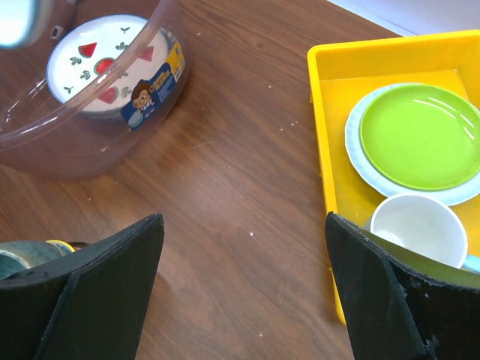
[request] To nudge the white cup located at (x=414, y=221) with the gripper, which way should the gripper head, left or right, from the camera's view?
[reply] right
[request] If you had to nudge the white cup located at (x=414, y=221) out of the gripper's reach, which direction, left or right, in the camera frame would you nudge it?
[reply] right
